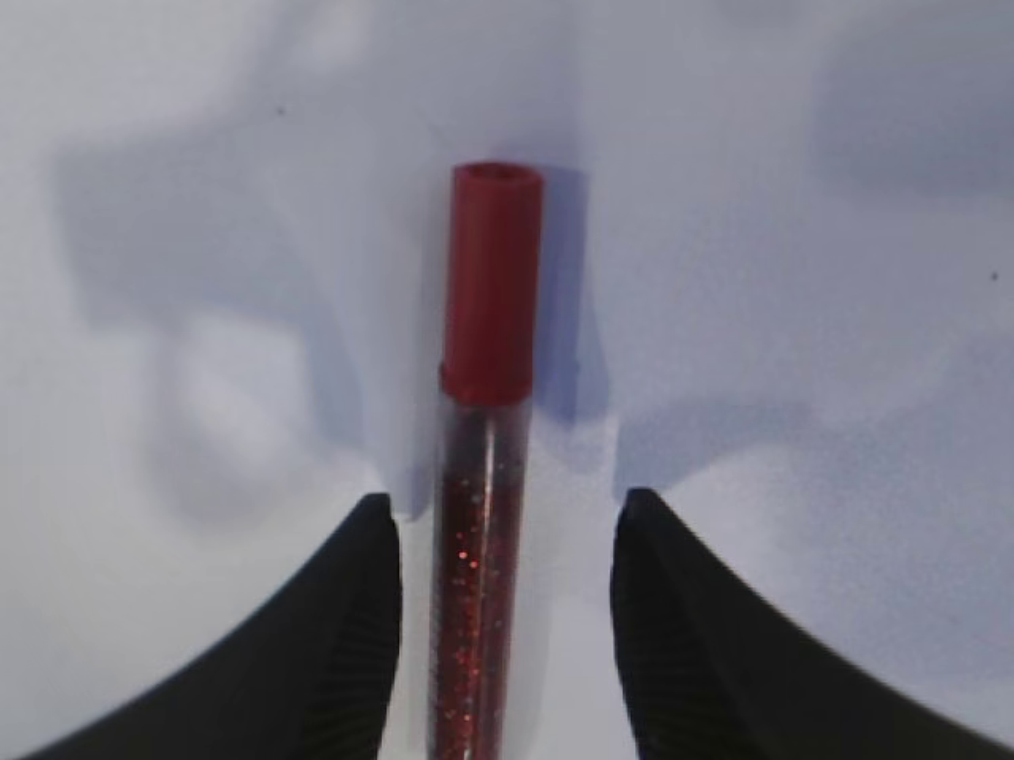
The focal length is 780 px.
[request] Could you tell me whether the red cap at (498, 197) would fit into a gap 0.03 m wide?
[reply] Yes
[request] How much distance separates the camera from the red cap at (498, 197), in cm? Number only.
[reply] 10.2
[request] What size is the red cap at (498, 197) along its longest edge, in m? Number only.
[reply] 0.034
